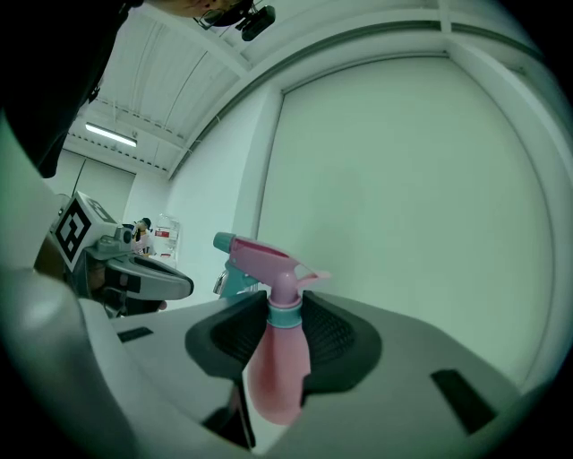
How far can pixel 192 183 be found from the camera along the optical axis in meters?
1.248

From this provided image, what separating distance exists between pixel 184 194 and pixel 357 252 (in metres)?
1.805

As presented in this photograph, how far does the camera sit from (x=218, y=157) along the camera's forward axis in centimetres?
96.9

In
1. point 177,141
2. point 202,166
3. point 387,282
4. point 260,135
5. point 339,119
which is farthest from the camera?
point 177,141

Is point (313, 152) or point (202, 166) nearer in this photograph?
point (313, 152)

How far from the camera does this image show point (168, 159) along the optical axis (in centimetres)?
234.1

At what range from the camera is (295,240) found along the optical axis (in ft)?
1.924

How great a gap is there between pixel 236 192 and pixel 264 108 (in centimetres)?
71.8

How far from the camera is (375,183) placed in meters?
0.452

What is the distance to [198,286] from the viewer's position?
705 millimetres

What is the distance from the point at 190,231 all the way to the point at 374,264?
121.2 cm

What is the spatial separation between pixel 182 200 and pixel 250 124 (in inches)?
49.22

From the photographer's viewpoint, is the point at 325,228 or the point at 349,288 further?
the point at 325,228

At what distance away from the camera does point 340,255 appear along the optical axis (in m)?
0.473

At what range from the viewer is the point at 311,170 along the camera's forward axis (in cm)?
62.5

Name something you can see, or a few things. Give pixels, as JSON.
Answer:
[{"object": "pink spray bottle", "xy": [278, 359]}]

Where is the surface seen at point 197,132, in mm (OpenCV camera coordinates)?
(-1352, -1422, 1571)

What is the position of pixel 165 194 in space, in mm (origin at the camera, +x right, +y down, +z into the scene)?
(-3215, -857, 2802)
